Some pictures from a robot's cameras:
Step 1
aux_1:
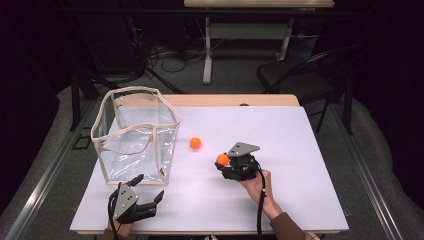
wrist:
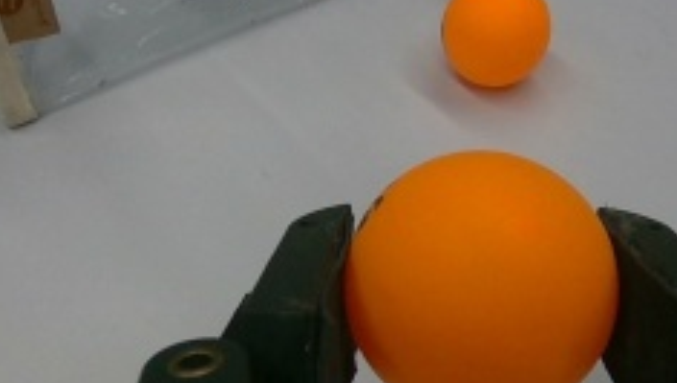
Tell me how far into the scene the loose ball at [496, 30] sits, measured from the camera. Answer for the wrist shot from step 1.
Around 8.4in
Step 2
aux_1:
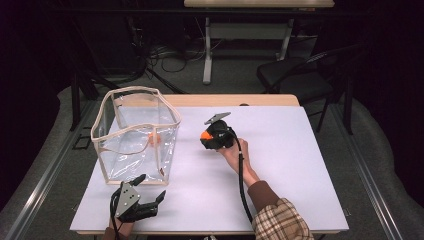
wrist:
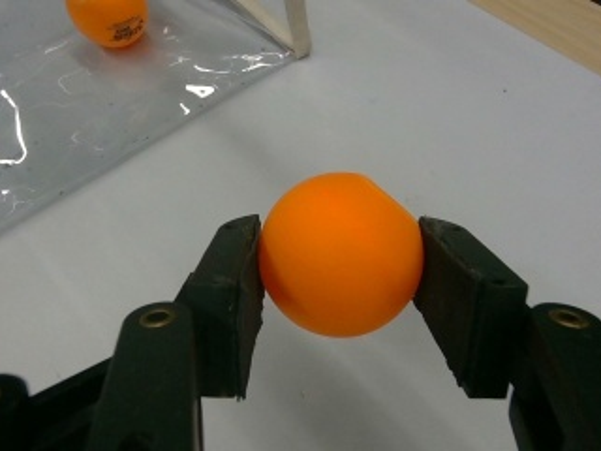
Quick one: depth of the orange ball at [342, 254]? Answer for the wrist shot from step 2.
Around 2.9in
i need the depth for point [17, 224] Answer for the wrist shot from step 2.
Around 7.2in
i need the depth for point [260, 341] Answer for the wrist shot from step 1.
Around 2.6in
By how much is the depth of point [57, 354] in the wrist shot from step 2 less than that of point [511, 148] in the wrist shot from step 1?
2.4in
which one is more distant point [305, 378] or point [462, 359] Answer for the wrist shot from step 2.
Point [305, 378]
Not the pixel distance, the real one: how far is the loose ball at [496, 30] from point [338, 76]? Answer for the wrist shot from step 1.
Around 2.6in
